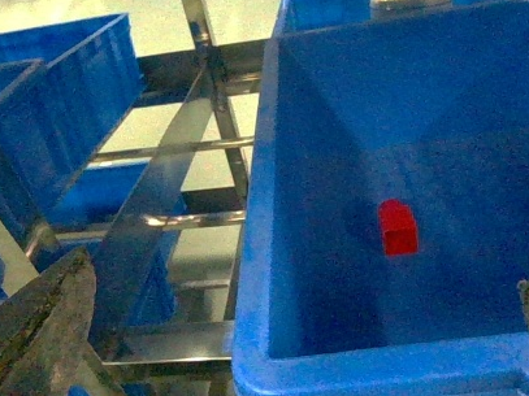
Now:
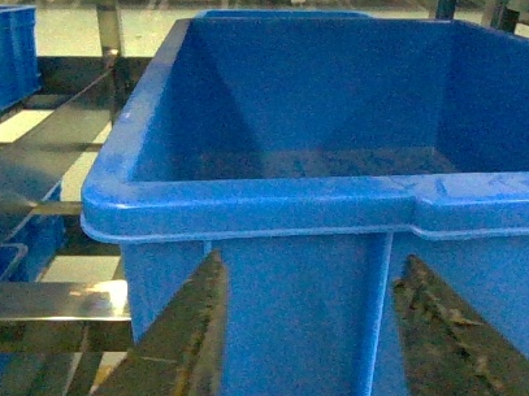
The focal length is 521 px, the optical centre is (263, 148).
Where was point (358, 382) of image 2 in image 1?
out of view
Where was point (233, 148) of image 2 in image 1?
[335, 151]
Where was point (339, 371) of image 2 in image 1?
out of view
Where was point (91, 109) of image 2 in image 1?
[194, 106]
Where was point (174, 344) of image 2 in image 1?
on the gripper
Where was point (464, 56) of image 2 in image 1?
out of view
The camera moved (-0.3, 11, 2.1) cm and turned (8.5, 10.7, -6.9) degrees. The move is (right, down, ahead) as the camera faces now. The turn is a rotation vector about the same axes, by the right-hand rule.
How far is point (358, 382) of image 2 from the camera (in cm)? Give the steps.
In image 1: out of view, so can't triangulate
Depth ≈ 22.4 cm
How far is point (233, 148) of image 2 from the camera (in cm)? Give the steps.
In image 1: (335, 151)
Lens distortion: small
Without the rotation = (335, 151) rotated by (-8.5, -10.7, 6.9) degrees = (232, 231)
Shift in y = 231 - 148 = 83 px
Pixels from centre = 231 - 148 = 83 px
Depth = (focal length · move down - pixels from centre · move ahead) / shift = (521 · 11 - 83 · 2.1) / 83 = (5731 - 174.3) / 83 = 5556.7 / 83 = 66.9 cm
